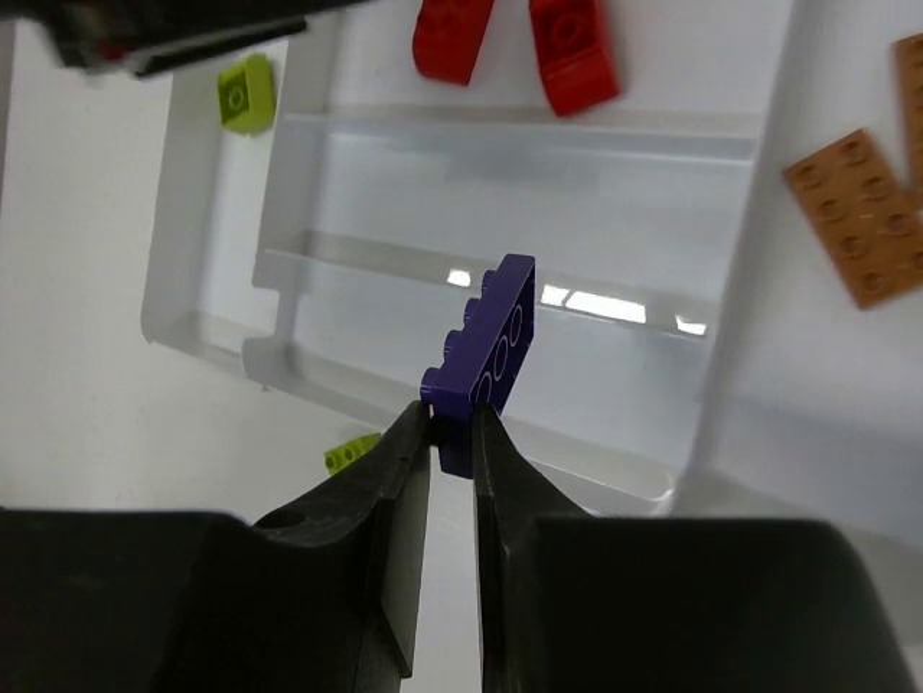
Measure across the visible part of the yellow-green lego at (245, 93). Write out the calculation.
Physical size ~ 4.5 cm
Endpoints: (242, 61), (250, 132)
Size in the image = sqrt((250 - 242)**2 + (132 - 61)**2) = 71 px
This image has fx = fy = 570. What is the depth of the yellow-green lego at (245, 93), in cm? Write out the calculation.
Distance from the camera = focal length * physical size / size in the image = 570 * 4.5 / 71 = 36.1 cm
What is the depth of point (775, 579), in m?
0.032
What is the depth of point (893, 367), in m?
0.217
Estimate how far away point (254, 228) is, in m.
0.395
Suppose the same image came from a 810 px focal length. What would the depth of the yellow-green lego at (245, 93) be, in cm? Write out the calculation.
Distance from the camera = focal length * physical size / size in the image = 810 * 4.5 / 71 = 51.3 cm
